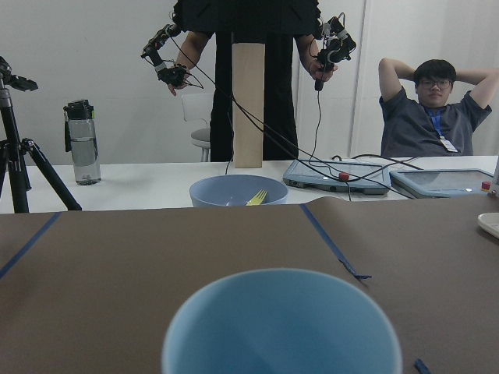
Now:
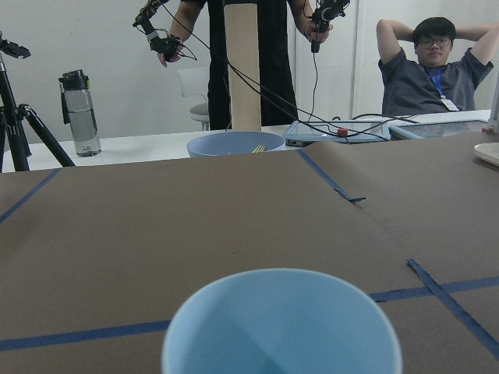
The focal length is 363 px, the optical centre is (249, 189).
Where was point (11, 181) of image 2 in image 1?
[10, 227]
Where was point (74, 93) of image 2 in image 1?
[78, 122]
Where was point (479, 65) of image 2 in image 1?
[478, 109]
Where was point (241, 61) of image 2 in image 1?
[246, 99]
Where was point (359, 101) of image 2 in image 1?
[359, 133]
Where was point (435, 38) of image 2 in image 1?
[436, 80]
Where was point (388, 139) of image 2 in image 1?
[389, 186]
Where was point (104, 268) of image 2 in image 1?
[103, 351]
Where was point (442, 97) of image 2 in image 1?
[441, 137]
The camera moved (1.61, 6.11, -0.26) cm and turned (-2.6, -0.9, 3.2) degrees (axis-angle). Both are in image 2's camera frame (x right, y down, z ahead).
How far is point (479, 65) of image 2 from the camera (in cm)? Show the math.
In image 1: (478, 109)
Lens distortion: small
Without the rotation = (478, 109) rotated by (2.6, 0.9, -3.2) degrees = (483, 77)
Shift in y = 77 - 65 = 12 px
Pixels from centre = 77 - 189 = -112 px
Depth = (focal length · move down - pixels from centre · move ahead) / shift = (363 · 6.11 - (-112) · (-0.26)) / 12 = (2217.93 - 29.12) / 12 = 2188.81 / 12 = 182.4 cm
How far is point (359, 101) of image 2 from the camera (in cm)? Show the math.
In image 1: (359, 133)
Lens distortion: small
Without the rotation = (359, 133) rotated by (2.6, 0.9, -3.2) degrees = (362, 109)
Shift in y = 109 - 101 = 8 px, too small to triangulate
Depth by eye ≈ 257.3 cm
